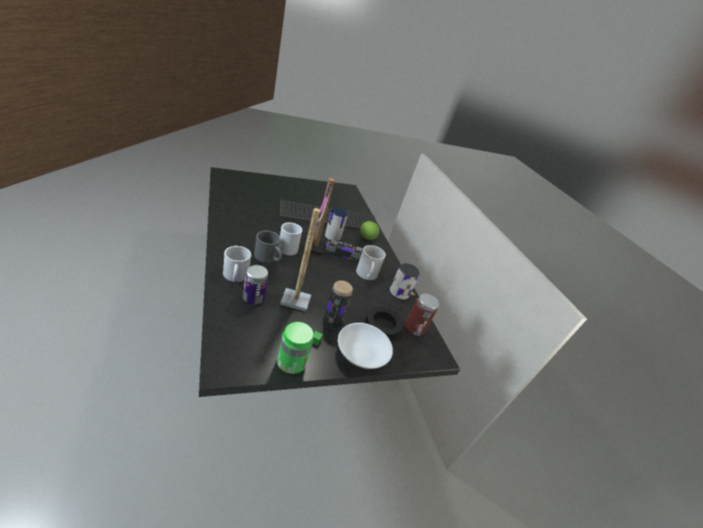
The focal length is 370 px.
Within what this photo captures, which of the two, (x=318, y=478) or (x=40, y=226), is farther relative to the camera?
(x=40, y=226)

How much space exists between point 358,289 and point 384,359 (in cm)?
30.9

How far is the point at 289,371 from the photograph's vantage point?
926 millimetres

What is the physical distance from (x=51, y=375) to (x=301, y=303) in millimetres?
1225

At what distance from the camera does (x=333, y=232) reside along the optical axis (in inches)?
56.75

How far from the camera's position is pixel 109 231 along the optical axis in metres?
2.315

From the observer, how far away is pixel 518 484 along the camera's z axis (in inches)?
66.41

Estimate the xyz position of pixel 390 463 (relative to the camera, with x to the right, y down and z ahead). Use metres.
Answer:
(0.172, 0.875, 1.611)

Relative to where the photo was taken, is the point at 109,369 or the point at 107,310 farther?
the point at 107,310

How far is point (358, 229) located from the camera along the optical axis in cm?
158.8

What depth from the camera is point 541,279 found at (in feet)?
3.989

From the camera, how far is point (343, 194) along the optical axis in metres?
1.830

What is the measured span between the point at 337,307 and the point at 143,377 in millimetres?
1112

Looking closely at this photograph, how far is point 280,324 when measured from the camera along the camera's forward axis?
1.057m

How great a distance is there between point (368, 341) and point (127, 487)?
3.397 ft

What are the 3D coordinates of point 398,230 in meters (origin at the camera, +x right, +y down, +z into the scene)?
(0.277, -0.199, 2.157)

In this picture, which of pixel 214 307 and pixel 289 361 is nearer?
pixel 289 361
